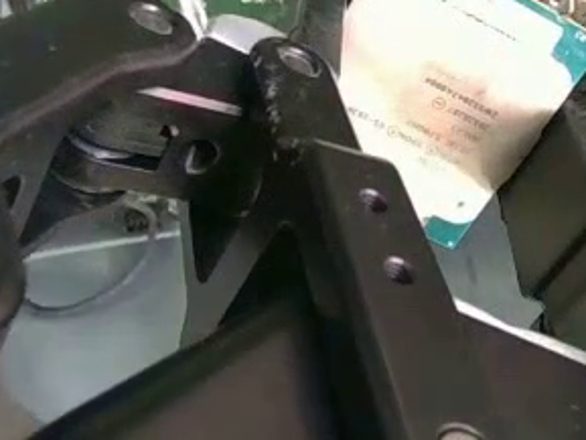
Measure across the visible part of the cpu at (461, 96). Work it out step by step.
Actual size ~ 4.5 cm
Endpoints: (345, 8), (531, 149)
Size in the image = sqrt((531 - 345)**2 + (149 - 8)**2) = 233 px
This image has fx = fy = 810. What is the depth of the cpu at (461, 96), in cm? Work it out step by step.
Depth = focal length * actual size / size in the image = 810 * 4.5 / 233 = 15.6 cm
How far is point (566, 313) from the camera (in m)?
0.125
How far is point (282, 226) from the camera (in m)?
0.092
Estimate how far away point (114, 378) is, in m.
0.253
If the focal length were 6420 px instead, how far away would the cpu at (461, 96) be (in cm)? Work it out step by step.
Depth = focal length * actual size / size in the image = 6420 * 4.5 / 233 = 124.0 cm
